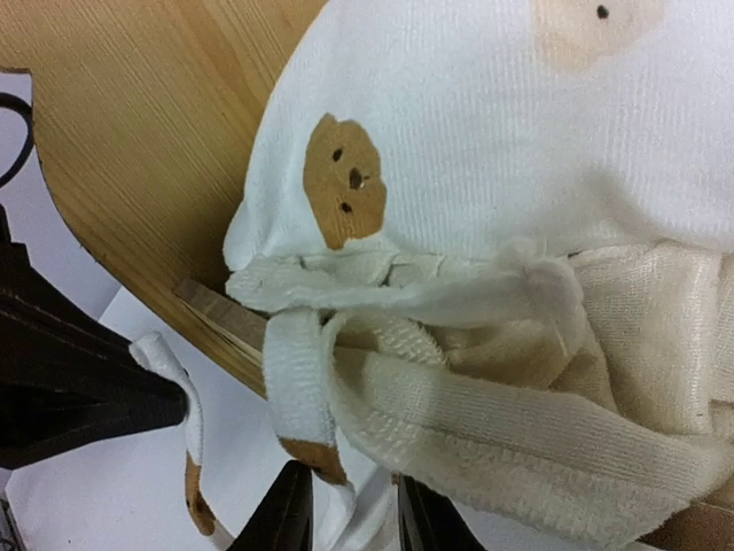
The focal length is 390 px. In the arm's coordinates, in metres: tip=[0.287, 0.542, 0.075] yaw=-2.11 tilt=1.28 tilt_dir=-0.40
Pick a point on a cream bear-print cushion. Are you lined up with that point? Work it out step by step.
Cream bear-print cushion: at (452, 146)
Spot straight below the gripper: (356, 477)
Gap right in the image: about 0.047 m
Gap up in the image: about 0.049 m
Image right, in the arm's axes = (cos(yaw), sin(yaw)) = (cos(-2.11), sin(-2.11)) = (-0.513, -0.858)
Image up, in the arm's axes = (-sin(yaw), cos(yaw)) = (0.858, -0.513)
Move = gap right * image right + gap up * image up = 0.047 * (-0.513, -0.858) + 0.049 * (0.858, -0.513) = (0.018, -0.065) m
Goal = tip + move = (0.287, 0.542) + (0.018, -0.065) = (0.305, 0.477) m
Distance to move = sqrt(0.018^2 + (-0.065)^2) = 0.067 m
Lined up (within 0.02 m)? 0.067 >= 0.02, so no
